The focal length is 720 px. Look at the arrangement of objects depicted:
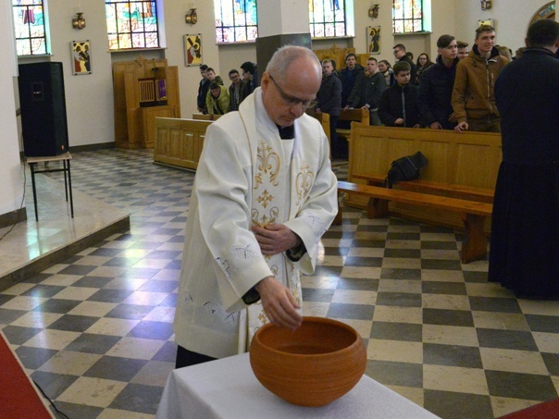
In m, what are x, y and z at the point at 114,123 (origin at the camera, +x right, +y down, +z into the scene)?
(-3.93, -2.05, 17.10)

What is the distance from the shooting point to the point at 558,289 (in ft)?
16.3

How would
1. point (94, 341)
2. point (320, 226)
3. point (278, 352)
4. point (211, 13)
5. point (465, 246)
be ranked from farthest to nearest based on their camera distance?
point (211, 13), point (465, 246), point (94, 341), point (320, 226), point (278, 352)

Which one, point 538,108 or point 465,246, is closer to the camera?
point 538,108

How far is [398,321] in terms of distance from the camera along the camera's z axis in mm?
4764

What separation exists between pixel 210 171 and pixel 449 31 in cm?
2018

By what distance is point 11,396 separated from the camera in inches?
103

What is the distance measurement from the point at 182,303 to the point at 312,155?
26.9 inches

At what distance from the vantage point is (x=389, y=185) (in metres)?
7.86

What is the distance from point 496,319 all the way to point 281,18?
4.77 m

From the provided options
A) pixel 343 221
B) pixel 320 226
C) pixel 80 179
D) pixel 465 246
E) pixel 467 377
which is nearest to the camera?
pixel 320 226

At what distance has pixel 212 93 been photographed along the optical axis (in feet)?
44.5

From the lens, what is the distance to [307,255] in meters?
2.40

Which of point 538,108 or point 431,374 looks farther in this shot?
point 538,108

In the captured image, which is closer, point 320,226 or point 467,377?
point 320,226

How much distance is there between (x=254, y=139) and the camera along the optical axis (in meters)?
2.36

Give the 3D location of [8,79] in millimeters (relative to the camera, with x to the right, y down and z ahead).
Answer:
(-2877, -1387, 7648)

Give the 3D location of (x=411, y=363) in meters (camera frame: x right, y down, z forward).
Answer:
(0.74, 0.87, 4.05)

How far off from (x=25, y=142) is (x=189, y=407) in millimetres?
6583

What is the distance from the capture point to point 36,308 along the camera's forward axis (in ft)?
17.5

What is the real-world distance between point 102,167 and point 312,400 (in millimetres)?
12182

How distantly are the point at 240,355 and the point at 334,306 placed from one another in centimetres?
305

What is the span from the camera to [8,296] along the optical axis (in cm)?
564
